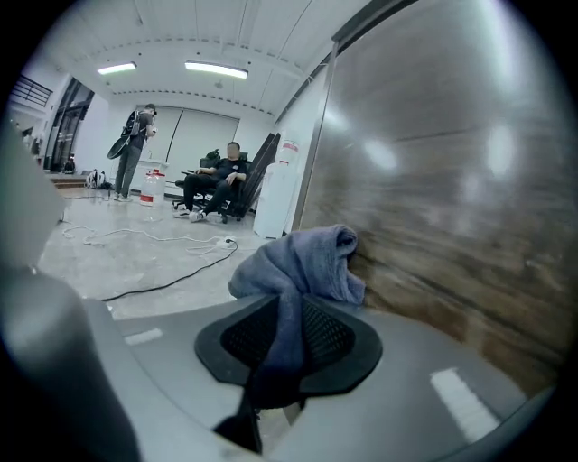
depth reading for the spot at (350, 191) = 0.088 meters.
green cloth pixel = Green cloth not found.
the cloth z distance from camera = 0.108 meters.
